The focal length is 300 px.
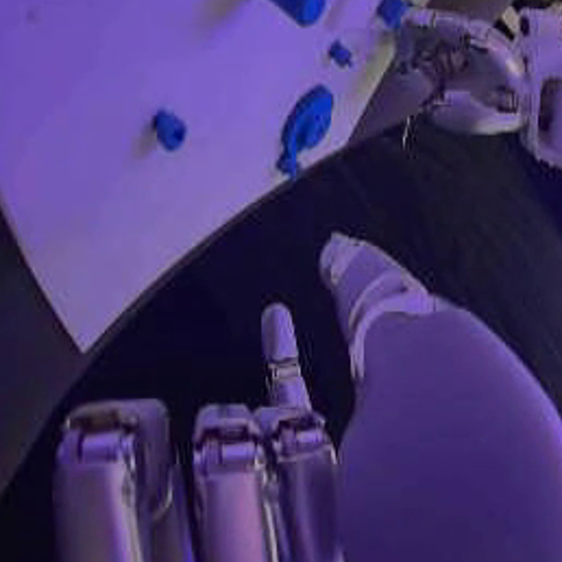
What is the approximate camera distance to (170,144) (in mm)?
145

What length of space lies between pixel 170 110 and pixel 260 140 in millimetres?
109

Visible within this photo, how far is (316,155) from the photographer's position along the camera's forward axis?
0.384 meters

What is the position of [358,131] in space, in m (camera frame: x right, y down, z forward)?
(0.108, -0.188, 0.435)

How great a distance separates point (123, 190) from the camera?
6.35 inches

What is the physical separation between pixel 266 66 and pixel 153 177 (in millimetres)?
90

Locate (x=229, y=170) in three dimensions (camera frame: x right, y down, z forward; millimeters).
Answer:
(-44, -74, 248)

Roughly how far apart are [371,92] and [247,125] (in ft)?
0.706

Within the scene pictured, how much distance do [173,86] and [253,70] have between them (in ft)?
0.199

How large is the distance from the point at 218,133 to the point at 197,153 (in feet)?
0.060

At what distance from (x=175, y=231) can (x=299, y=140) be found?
132mm

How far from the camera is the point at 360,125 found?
417mm

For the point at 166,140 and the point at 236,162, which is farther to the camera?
the point at 236,162

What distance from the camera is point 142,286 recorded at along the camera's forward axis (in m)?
0.249

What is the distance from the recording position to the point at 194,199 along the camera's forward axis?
234mm

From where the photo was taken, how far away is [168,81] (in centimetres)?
13.8

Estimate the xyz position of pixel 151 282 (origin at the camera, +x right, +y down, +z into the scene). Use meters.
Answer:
(-0.115, -0.003, 0.257)

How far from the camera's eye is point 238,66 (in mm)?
169

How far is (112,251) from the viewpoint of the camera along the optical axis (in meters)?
0.185
